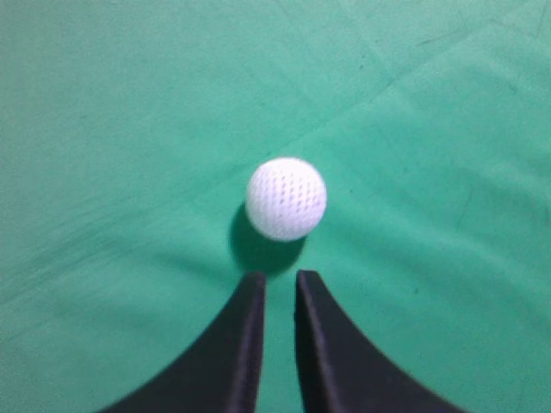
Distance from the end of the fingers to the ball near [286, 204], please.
The straight-line distance between the gripper tips and the ball near [286, 204] is 81 mm.
